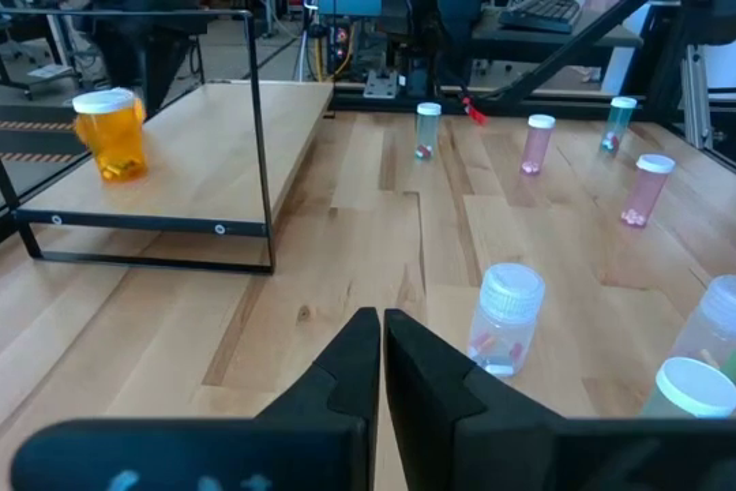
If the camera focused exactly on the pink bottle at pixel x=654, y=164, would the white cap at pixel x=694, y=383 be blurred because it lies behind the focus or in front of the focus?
In front of the focus
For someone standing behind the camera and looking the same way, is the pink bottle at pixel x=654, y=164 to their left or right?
Right
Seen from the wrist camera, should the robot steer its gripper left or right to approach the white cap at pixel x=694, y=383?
Right
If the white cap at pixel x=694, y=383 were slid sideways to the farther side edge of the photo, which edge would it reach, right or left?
Left
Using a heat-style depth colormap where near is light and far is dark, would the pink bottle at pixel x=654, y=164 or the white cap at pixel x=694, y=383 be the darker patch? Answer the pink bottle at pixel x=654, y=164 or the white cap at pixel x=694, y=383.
The pink bottle
